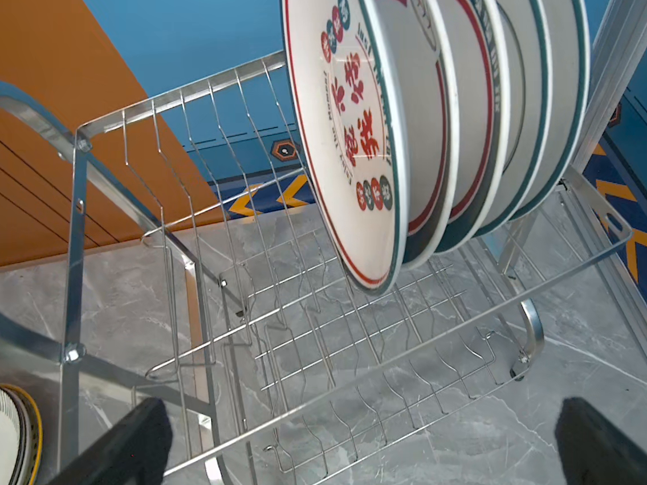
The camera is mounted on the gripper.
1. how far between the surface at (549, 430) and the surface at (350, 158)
Approximately 39.5 cm
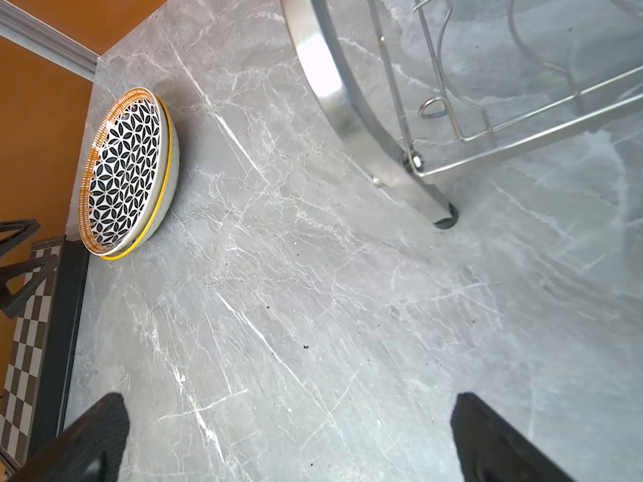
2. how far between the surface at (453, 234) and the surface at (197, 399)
Approximately 27.1 cm
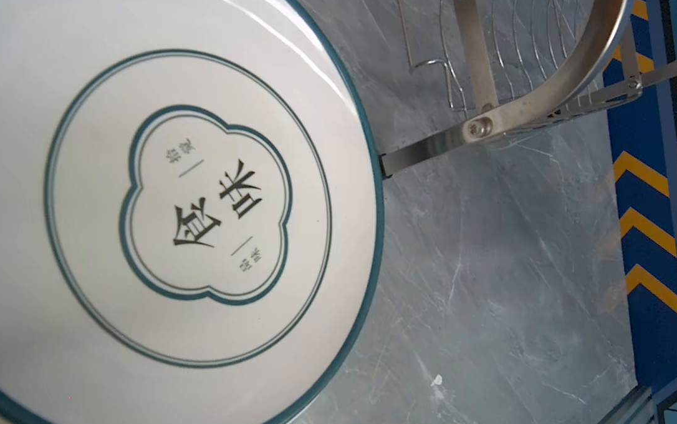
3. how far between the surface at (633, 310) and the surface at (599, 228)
Approximately 19.5 cm
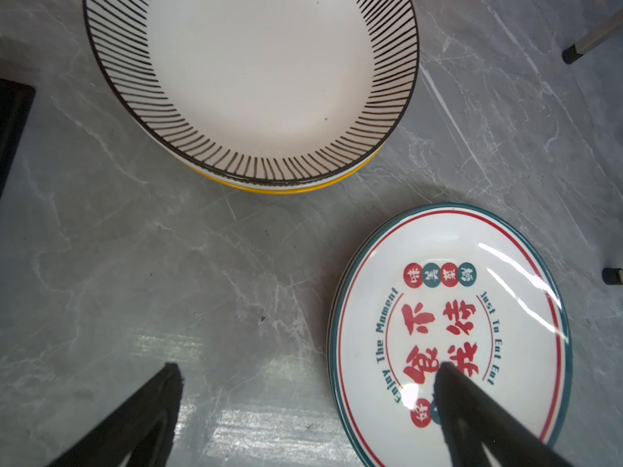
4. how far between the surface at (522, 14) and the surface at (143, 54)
Approximately 38.0 cm
